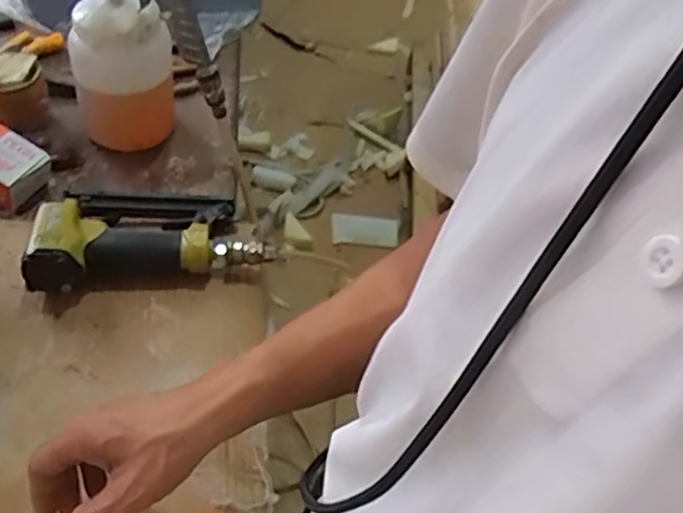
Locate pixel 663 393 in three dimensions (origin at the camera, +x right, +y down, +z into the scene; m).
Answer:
(0.077, 0.035, 0.179)

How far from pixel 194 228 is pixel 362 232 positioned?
120.7cm

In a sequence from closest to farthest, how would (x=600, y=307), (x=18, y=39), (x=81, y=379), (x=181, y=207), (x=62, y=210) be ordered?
1. (x=600, y=307)
2. (x=81, y=379)
3. (x=62, y=210)
4. (x=181, y=207)
5. (x=18, y=39)

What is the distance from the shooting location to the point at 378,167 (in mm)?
2030

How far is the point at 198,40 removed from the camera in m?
0.698

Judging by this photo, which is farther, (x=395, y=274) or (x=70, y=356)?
(x=70, y=356)

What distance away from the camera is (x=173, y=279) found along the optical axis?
24.91 inches

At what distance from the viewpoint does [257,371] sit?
0.416m

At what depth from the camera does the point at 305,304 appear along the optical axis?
5.416ft

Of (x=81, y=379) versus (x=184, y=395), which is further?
(x=81, y=379)

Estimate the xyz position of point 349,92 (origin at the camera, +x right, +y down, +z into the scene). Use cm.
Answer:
(0.9, -52.8, 237.3)

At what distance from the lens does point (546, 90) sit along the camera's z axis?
0.251 meters

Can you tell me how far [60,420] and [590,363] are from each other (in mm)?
442

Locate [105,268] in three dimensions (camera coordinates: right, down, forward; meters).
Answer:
(-0.219, 0.010, 0.612)

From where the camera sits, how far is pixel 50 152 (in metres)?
0.748

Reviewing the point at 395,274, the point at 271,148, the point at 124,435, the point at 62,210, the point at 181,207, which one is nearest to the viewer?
the point at 124,435

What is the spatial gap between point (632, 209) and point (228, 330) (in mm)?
458

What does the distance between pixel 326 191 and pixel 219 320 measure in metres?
1.312

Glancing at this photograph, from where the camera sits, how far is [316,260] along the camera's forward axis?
1728 mm

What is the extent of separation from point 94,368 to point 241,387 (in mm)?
213

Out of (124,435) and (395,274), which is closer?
(124,435)

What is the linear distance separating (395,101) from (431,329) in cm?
198.6

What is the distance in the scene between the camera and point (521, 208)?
0.768 ft
